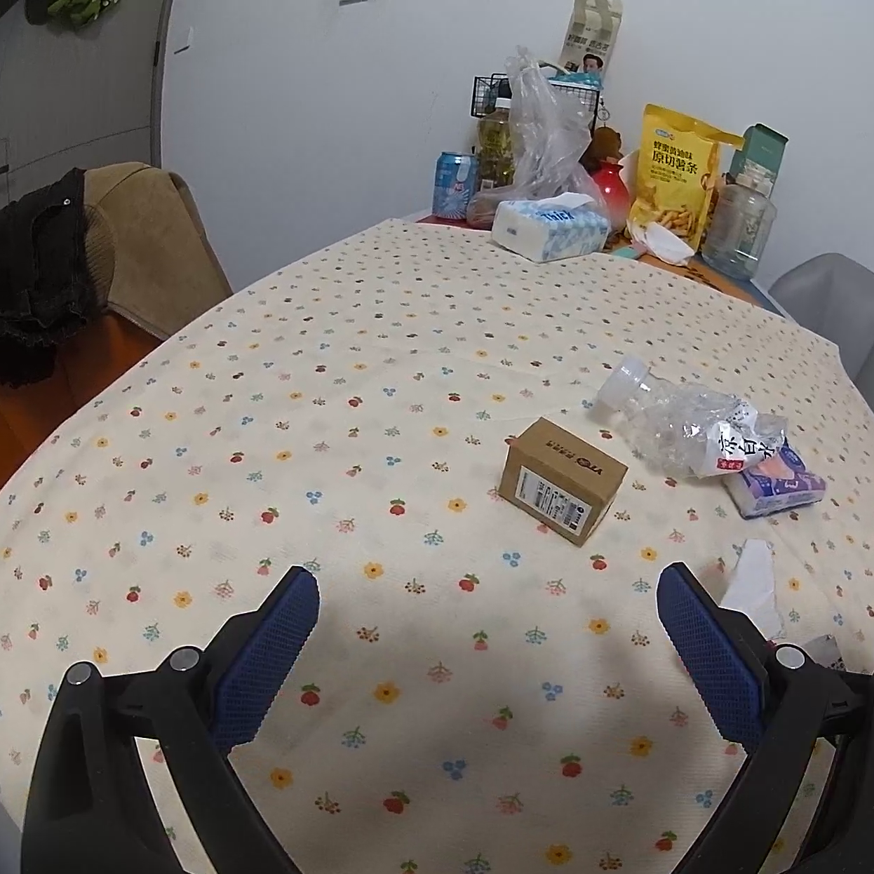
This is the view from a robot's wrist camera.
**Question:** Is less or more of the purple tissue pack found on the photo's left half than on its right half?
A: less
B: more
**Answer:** A

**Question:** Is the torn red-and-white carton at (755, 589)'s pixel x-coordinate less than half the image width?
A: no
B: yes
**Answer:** A

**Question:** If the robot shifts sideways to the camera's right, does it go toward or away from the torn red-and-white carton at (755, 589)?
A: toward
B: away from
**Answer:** A

